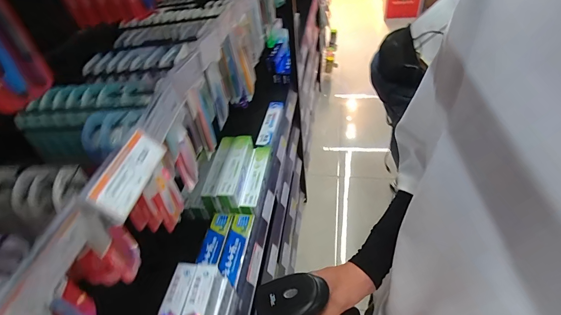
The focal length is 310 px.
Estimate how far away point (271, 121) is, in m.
1.019
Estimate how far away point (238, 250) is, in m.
0.717
